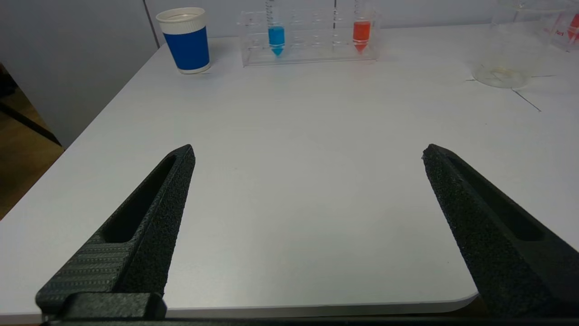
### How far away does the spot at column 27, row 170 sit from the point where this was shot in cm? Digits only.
162.6

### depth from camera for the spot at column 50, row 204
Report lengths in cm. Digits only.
29.5

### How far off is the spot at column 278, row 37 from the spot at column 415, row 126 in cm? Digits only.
28.4

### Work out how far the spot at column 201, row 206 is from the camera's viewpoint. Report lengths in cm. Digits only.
28.1

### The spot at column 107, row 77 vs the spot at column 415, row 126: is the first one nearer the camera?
No.

